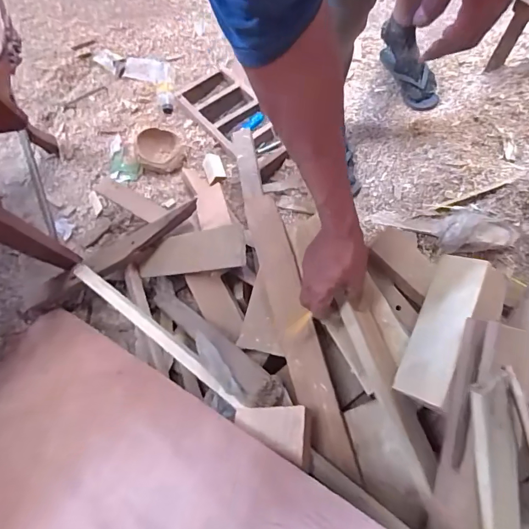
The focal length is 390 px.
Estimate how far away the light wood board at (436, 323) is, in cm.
55.0
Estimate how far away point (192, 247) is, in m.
0.802
